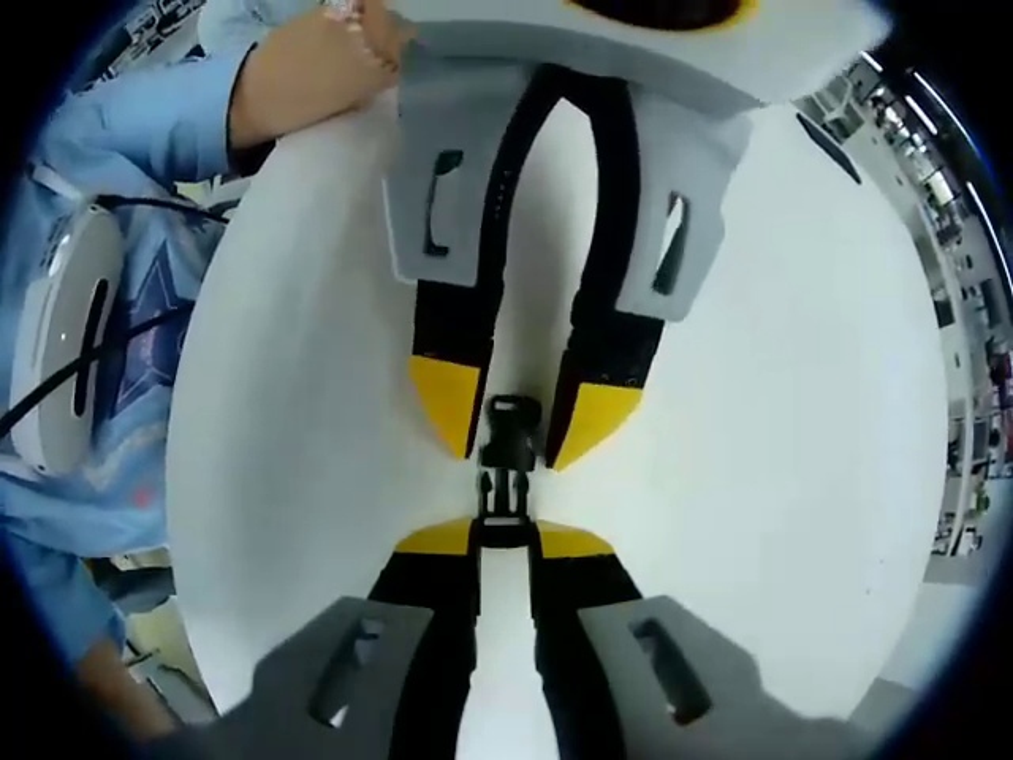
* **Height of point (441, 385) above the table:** 0.036 metres
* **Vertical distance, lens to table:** 0.132 metres
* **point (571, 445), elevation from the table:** 0.026 metres
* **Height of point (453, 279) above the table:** 0.062 metres
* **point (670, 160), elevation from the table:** 0.090 metres
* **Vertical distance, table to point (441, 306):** 0.055 metres
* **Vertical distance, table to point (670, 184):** 0.086 metres
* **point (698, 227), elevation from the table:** 0.079 metres
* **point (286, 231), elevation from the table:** 0.000 metres
